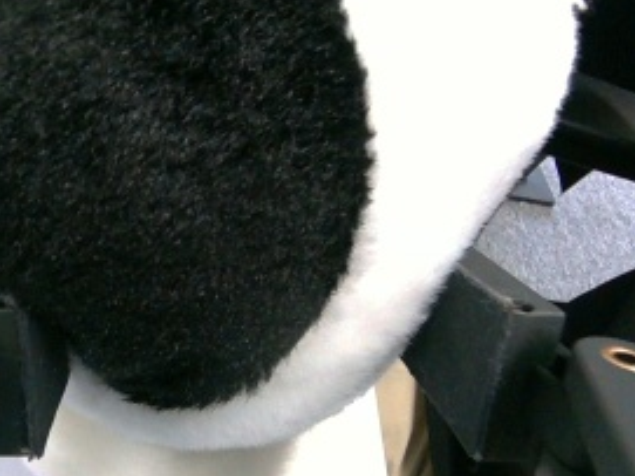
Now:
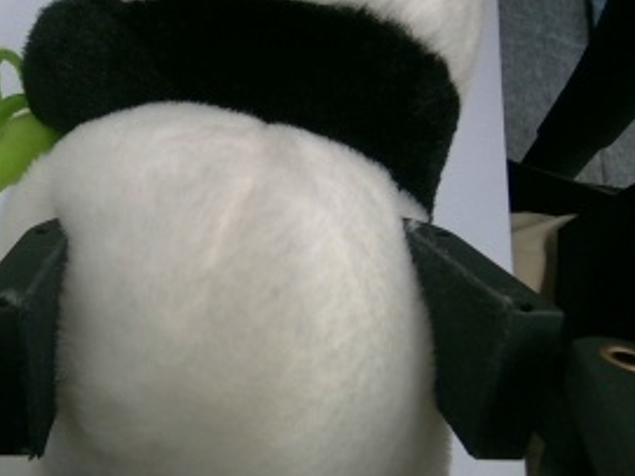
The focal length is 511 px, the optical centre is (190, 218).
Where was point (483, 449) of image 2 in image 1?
on the gripper
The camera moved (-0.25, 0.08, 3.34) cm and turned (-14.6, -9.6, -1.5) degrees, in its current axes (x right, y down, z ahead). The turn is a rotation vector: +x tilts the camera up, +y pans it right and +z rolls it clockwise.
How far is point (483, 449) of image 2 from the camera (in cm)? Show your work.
Match in image 1: it moves with the camera, so can't triangulate
Estimated depth ≈ 6.8 cm
